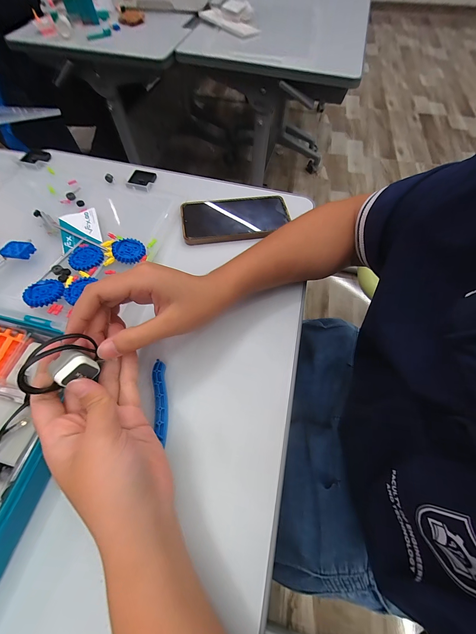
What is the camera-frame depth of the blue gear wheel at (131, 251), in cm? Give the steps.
Edges: (111, 251), (146, 251)
True span across the line of sight ≈ 4.4 cm
Span in pixels = 146 - 111 = 35 px
Focal length ≈ 250 px
Distance = focal length · true span / span in pixels = 250 · 4.4 / 35 = 31.4 cm
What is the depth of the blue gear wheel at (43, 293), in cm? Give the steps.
Edges: (23, 301), (63, 284)
True span across the line of sight ≈ 4.8 cm
Span in pixels = √((63 - 23)² + (301 - 284)²) = 43 px
Distance = focal length · true span / span in pixels = 250 · 4.8 / 43 = 27.9 cm
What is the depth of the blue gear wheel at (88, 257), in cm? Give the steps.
Edges: (68, 257), (104, 257)
True span across the line of sight ≈ 4.5 cm
Span in pixels = 104 - 68 = 36 px
Distance = focal length · true span / span in pixels = 250 · 4.5 / 36 = 31.2 cm
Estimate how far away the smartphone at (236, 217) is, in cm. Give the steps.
Edges: (182, 225), (289, 215)
True span across the line of sight ≈ 16.0 cm
Span in pixels = √((289 - 182)² + (225 - 215)²) = 107 px
Distance = focal length · true span / span in pixels = 250 · 16.0 / 107 = 37.4 cm
